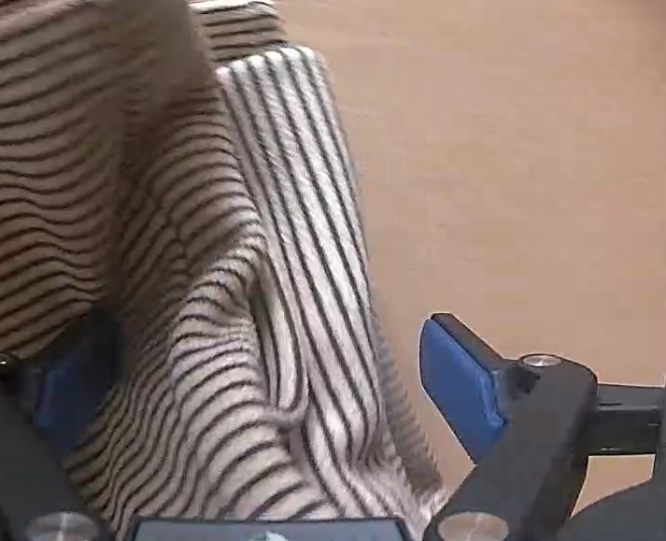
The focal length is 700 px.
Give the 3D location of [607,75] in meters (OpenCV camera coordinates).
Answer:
(0.116, -0.077, 0.268)

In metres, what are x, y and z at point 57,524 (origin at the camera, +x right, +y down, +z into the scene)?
(-0.025, 0.025, 0.059)

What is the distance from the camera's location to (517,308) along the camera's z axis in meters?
0.242

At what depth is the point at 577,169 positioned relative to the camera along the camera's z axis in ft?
0.844

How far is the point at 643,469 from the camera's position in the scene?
0.243m

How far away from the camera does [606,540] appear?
0.058 m

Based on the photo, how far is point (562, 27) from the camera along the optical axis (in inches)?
10.31

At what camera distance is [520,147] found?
248 millimetres

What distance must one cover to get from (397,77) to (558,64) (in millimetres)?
75

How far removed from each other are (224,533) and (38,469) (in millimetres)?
23

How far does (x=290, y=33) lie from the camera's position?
22.0cm

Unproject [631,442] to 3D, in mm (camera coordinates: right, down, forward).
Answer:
(43, 26, 93)

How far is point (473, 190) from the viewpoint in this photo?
0.786 feet

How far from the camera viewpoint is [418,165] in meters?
0.232
